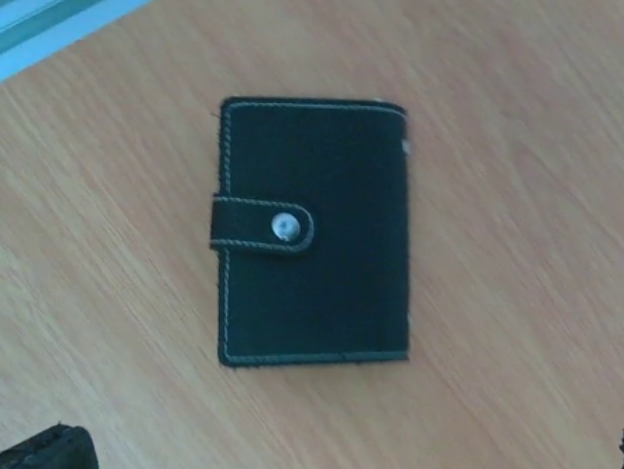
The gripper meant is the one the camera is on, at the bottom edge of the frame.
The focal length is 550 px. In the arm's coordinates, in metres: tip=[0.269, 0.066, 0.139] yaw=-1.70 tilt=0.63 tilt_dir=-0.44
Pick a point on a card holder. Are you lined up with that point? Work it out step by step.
Card holder: pixel (312, 233)
Where the gripper would land if lowered straight down: (283, 392)
Offset right in the picture ≈ 0.008 m
Offset up in the picture ≈ 0.064 m
Picture right, in the arm's axes = (cos(yaw), sin(yaw)) = (cos(-1.70), sin(-1.70)) = (-0.129, -0.992)
Picture up, in the arm's axes = (-sin(yaw), cos(yaw)) = (0.992, -0.129)
Move = offset right × picture right + offset up × picture up = 0.008 × (-0.129, -0.992) + 0.064 × (0.992, -0.129) = (0.062, -0.016) m
Target = tip + move = (0.269, 0.066) + (0.062, -0.016) = (0.331, 0.050) m
Length of the move = √(0.062² + (-0.016)²) = 0.064 m
Lined up (within 0.02 m)? 0.064 ≥ 0.02, so no
